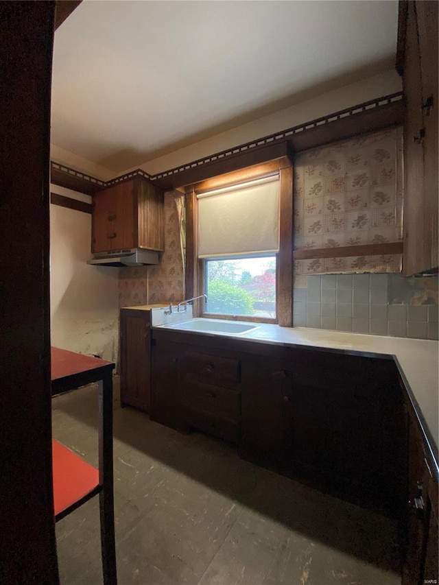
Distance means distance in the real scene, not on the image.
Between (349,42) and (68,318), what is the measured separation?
348 cm

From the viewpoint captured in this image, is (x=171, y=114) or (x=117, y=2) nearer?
(x=117, y=2)

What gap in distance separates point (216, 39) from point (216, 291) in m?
1.92

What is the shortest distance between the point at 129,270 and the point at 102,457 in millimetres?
2618

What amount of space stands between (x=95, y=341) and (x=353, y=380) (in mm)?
2917

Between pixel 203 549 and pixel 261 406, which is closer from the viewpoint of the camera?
pixel 203 549

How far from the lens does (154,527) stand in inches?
48.3

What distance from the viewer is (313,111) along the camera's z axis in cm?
191

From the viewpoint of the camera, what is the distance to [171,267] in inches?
108

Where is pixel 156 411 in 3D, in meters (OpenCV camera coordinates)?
(-0.59, 1.10, 2.16)

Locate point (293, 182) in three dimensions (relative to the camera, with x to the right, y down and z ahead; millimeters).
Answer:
(642, -946, 2012)

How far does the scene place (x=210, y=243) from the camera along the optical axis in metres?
2.48

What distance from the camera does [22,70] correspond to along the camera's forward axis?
39 cm

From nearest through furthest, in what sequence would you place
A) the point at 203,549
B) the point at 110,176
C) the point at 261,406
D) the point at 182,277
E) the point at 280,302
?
the point at 203,549
the point at 261,406
the point at 280,302
the point at 182,277
the point at 110,176

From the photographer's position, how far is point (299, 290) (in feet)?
6.58

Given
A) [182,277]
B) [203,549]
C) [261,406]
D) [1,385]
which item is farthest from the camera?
[182,277]

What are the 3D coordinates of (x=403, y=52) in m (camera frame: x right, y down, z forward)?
(1.13, -1.47, 1.43)

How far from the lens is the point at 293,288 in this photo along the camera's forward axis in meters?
2.03

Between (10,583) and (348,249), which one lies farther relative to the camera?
(348,249)

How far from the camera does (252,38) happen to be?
56.6 inches

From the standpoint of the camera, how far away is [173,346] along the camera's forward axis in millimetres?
2035

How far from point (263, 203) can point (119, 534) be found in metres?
2.45

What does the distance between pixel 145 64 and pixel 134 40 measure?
0.54ft
